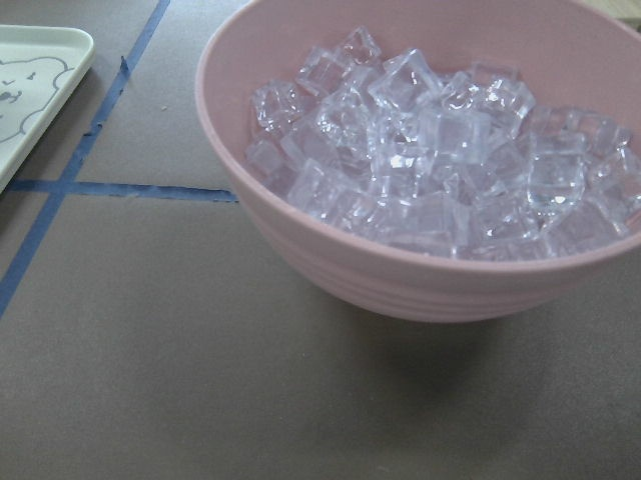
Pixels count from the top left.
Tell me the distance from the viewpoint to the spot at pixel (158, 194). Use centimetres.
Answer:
Maybe 27.9 cm.
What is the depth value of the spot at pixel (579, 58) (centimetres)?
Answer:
Close to 23.3 cm.
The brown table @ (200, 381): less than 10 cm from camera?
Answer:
no
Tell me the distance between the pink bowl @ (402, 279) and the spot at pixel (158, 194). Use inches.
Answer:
About 7.4 in.
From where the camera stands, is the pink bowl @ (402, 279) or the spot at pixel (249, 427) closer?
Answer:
The pink bowl @ (402, 279) is in front.
